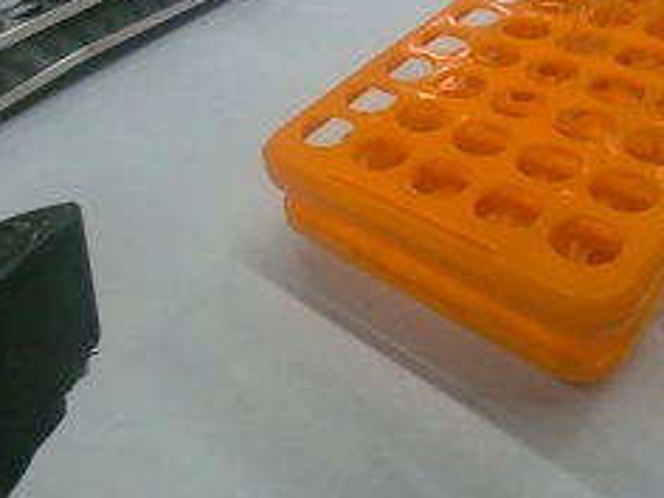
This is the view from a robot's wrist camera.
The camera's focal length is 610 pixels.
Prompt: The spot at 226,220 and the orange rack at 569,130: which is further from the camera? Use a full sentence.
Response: Between the spot at 226,220 and the orange rack at 569,130, the one lying at greater depth is the spot at 226,220.

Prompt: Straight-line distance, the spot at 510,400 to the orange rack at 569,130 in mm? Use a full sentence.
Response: Taking depth into account, the spot at 510,400 and the orange rack at 569,130 are 85 mm apart.

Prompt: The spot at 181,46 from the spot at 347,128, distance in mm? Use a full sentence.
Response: The vector from the spot at 181,46 to the spot at 347,128 has a length of 196 mm.

